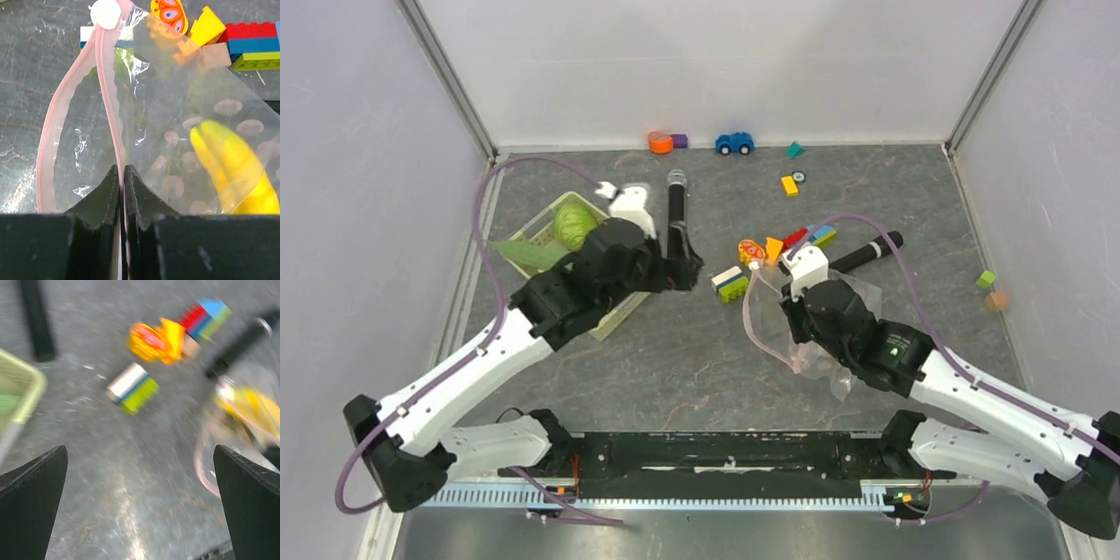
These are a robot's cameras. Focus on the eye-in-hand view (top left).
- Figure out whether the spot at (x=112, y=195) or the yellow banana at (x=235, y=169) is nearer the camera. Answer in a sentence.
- The spot at (x=112, y=195) is nearer.
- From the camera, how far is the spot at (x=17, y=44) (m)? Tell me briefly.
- 0.321 m or so.
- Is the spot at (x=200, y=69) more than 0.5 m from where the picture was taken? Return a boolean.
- false
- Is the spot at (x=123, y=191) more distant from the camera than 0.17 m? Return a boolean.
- false
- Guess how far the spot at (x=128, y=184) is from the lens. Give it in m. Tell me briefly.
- About 0.110 m from the camera.
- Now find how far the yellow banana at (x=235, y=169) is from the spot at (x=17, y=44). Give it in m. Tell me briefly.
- Estimated: 0.318 m.
